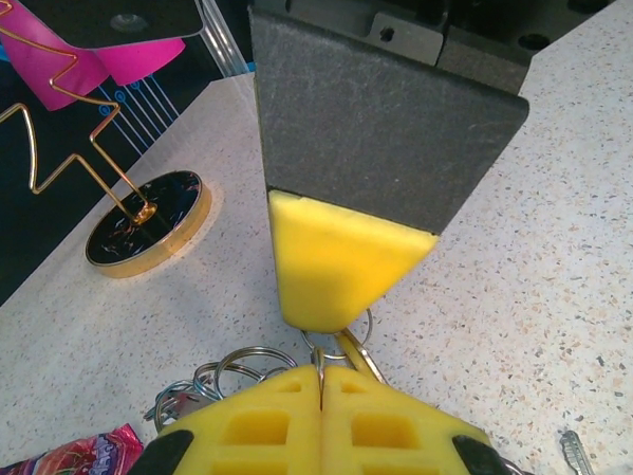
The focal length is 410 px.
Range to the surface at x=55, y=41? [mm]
425 millimetres.
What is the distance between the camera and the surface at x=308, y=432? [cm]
6.5 centimetres.
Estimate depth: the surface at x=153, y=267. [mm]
427 millimetres.
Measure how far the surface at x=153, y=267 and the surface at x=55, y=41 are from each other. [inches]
10.1 inches.
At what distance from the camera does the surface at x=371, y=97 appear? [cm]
7.7 centimetres.
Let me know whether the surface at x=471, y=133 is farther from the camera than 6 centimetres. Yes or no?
Yes.
